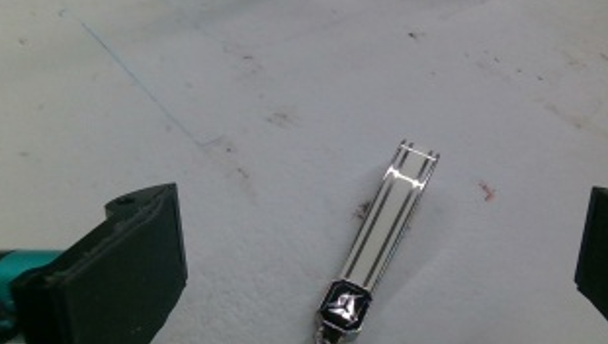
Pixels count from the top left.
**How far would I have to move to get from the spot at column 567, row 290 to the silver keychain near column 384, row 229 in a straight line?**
About 3.2 in.

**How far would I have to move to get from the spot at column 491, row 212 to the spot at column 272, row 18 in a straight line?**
About 7.4 in.

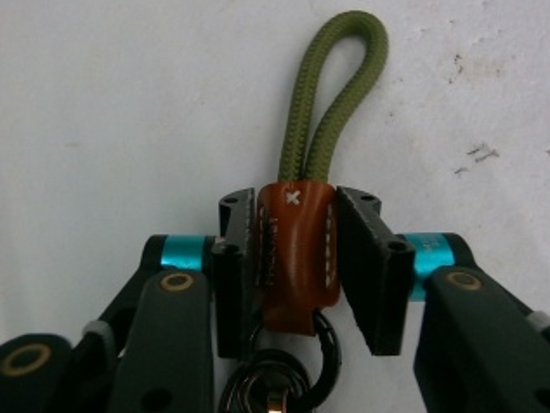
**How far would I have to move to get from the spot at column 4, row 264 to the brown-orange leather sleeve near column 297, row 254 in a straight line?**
About 3.5 in.

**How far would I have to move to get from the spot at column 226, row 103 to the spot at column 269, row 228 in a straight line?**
About 2.1 in.

